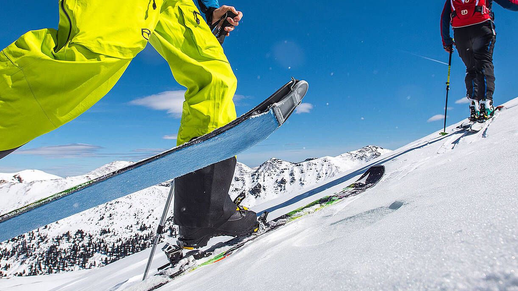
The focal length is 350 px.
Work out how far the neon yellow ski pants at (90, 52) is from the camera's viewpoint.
about 0.97m
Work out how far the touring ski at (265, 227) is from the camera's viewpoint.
about 1.58m
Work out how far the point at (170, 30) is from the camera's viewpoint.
about 1.27m
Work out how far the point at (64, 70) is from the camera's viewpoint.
about 0.95m
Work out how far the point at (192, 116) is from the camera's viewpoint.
about 1.23m
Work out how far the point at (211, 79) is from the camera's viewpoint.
about 1.23m
